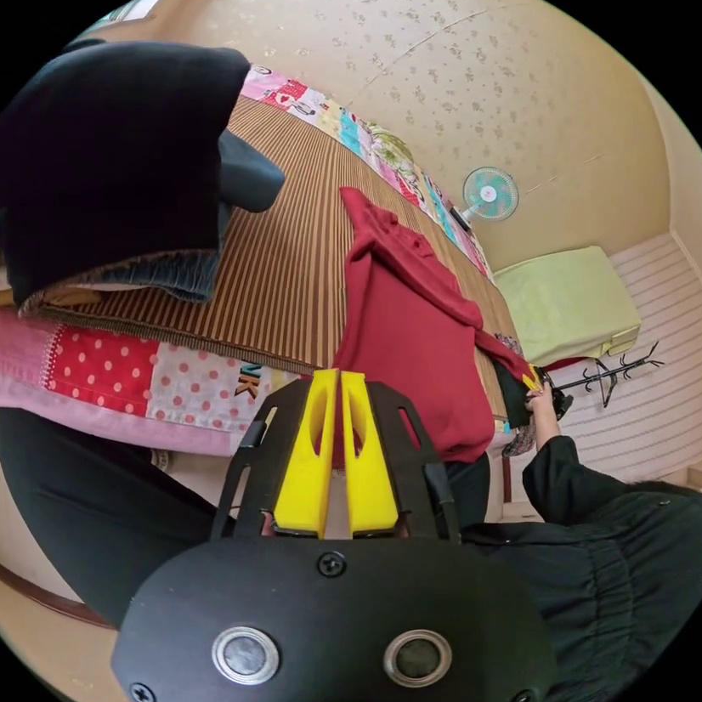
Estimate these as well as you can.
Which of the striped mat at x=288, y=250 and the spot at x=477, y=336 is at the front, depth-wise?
striped mat at x=288, y=250
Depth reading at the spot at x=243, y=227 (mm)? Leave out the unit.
337
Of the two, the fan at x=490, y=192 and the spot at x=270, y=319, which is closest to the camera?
spot at x=270, y=319
